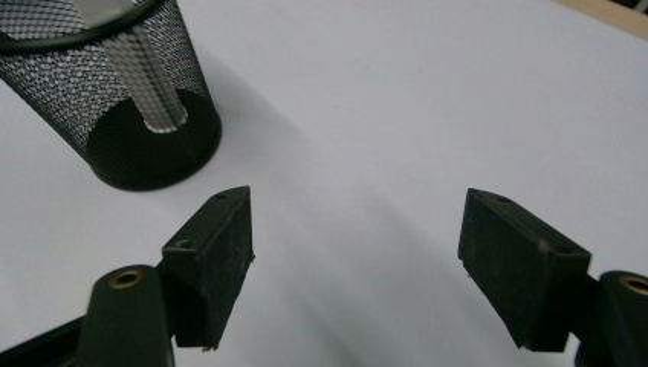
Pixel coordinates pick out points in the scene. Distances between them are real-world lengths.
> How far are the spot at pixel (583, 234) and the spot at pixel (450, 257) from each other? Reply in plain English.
It comes to 7.9 cm.
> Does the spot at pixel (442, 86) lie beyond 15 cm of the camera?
Yes
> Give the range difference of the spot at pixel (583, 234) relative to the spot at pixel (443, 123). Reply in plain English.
-4.3 cm, approximately.
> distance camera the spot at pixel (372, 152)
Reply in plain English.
I'd estimate 21.4 cm.
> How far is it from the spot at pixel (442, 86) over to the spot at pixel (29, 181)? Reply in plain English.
Close to 27.9 cm.
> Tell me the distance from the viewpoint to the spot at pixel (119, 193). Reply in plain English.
Approximately 19.5 cm.
